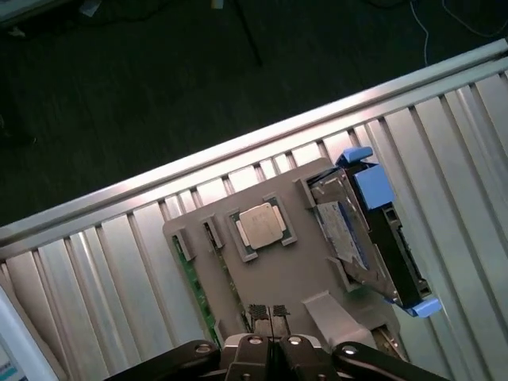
From the camera's point of view, is the blue plastic bracket or the grey plastic parts holder farther away?
grey plastic parts holder

Does the width of the blue plastic bracket exceed 0.86 cm?
yes

Camera distance of the square silver processor chip in centimetres? Number only.
34.2

From the blue-and-white label at column 345, row 230, how far is the square silver processor chip at column 262, row 225 in centimetres? Number only.
10.6

